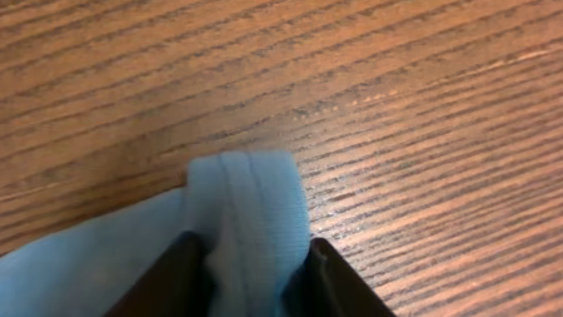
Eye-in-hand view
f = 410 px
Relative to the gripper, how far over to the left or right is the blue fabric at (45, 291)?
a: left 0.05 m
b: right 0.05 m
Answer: a: left 0.05 m
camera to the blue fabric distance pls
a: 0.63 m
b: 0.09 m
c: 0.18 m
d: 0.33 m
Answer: b: 0.09 m
